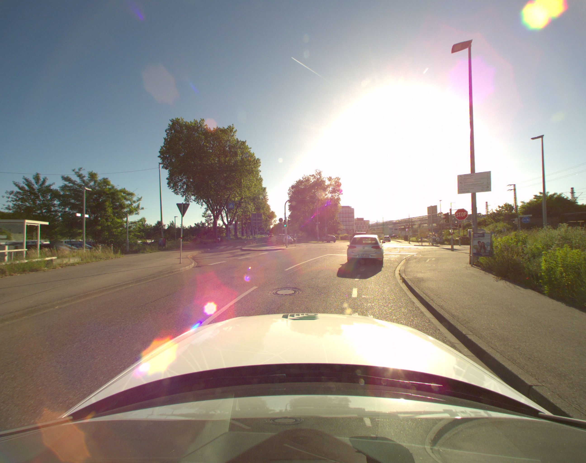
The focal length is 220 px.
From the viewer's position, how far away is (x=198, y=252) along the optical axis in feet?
64.1

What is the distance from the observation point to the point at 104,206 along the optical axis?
1777cm

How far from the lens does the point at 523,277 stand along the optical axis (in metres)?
5.33

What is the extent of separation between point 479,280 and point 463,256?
629 centimetres

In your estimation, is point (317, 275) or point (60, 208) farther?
point (60, 208)

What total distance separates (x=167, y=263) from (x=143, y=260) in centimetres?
245

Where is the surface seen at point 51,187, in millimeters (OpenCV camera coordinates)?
(-17828, -3074, 15928)

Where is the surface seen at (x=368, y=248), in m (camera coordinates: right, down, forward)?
(3.31, 0.85, 10.18)

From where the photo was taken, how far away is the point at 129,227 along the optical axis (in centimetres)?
2065

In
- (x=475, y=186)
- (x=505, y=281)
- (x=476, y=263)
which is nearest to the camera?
(x=505, y=281)

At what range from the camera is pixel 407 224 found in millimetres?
59588

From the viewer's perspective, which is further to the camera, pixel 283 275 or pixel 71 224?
pixel 71 224

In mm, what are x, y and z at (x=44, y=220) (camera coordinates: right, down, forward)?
(-17865, -689, 15523)

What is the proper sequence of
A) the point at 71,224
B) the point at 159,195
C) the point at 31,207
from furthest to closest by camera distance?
1. the point at 159,195
2. the point at 71,224
3. the point at 31,207

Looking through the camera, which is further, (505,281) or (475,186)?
(475,186)

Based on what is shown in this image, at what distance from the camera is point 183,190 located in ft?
148

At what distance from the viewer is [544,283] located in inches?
177

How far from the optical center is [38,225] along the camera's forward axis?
15628mm

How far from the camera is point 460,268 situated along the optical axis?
25.5 ft

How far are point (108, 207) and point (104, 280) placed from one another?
14.3 meters

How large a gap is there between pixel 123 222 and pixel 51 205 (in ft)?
13.7

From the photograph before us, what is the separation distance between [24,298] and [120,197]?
15.9 metres

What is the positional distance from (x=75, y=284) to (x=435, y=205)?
37.2 meters
